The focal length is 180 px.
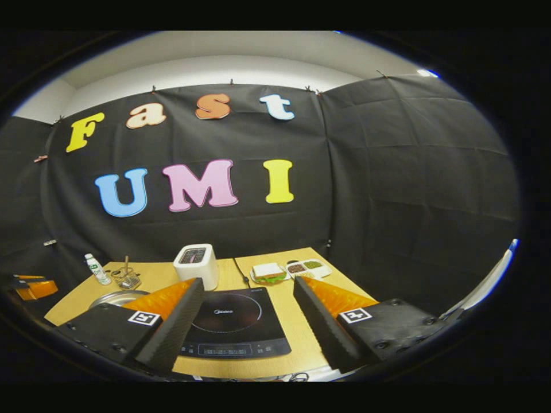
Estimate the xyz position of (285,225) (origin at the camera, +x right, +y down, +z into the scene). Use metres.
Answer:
(0.061, 0.128, 1.035)

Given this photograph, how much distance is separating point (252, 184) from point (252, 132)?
346mm

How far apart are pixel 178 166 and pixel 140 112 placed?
0.551m

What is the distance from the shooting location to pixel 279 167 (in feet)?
3.179

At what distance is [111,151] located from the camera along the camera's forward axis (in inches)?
22.96

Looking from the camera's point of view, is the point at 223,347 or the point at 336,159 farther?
the point at 336,159

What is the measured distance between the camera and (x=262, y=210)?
0.972 meters

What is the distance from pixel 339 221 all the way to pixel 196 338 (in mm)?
1047

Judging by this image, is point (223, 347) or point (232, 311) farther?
point (232, 311)

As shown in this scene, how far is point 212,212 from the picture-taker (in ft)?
2.913

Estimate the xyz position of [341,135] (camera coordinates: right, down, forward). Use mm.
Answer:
(440, -516, 942)

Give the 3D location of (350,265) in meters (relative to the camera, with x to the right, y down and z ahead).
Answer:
(0.525, 0.428, 1.013)

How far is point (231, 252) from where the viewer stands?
37.51 inches

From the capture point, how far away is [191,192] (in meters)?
0.839

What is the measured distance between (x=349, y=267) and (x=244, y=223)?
0.764 meters

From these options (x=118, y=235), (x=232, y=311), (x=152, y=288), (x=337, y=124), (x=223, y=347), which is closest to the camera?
(x=223, y=347)

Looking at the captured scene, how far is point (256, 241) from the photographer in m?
0.988

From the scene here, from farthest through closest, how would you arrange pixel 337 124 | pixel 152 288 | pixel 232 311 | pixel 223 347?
pixel 337 124 > pixel 152 288 > pixel 232 311 > pixel 223 347

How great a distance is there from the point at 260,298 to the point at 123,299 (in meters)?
0.496

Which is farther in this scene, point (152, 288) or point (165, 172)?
point (165, 172)

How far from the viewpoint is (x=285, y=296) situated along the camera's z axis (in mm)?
495

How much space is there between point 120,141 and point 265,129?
881 mm

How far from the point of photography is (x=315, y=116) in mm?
1008
